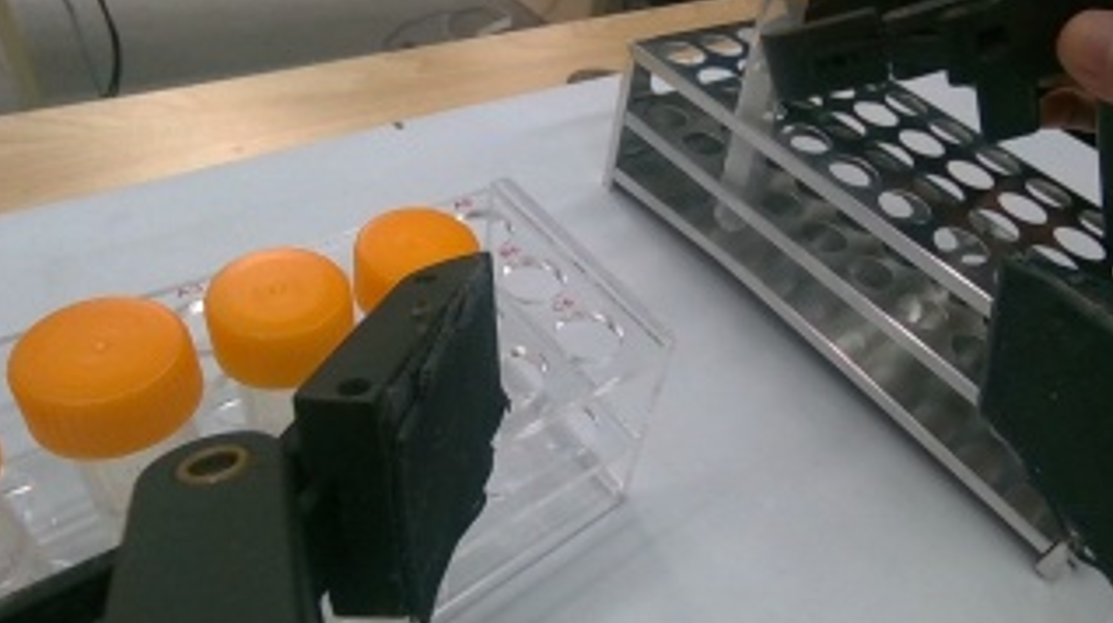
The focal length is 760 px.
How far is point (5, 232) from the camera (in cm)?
26.7
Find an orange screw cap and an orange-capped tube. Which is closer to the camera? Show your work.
Orange screw cap: at (99, 369), depth ~ 9.8 cm
Orange-capped tube: at (414, 236), depth ~ 12.9 cm
Compare the depths: 9.8 < 12.9
Closer: orange screw cap
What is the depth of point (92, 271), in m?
0.262
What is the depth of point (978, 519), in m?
0.262
